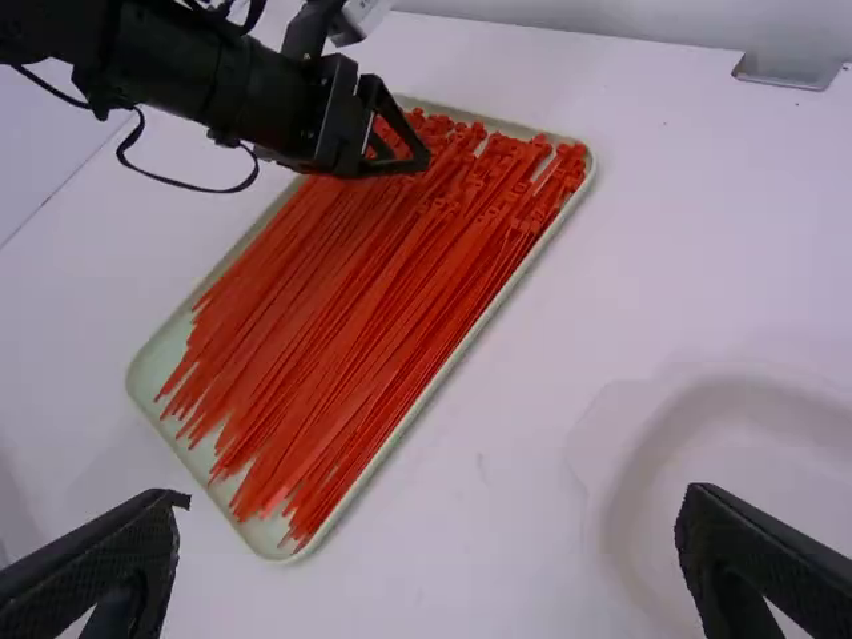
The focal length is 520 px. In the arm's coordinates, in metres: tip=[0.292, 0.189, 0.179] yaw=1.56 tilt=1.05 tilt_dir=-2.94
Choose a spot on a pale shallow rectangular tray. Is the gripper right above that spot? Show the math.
Pale shallow rectangular tray: at (148, 380)
Spot straight below the gripper: (578, 603)
Error right in the picture ≈ -0.339 m
Error up in the picture ≈ 0.181 m
Picture right, in the arm's axes = (cos(yaw), sin(yaw)) = (cos(1.56), sin(1.56)) = (0.011, 1.000)
Picture up, in the arm's axes = (-sin(yaw), cos(yaw)) = (-1.000, 0.011)
Move = error right × picture right + error up × picture up = -0.339 × (0.011, 1.000) + 0.181 × (-1.000, 0.011) = (-0.185, -0.337) m
Goal = tip + move = (0.292, 0.189) + (-0.185, -0.337) = (0.107, -0.148) m
Distance to move = √((-0.185)² + (-0.337)²) = 0.384 m
Lined up (within 0.02 m)? 0.384 ≥ 0.02, so no
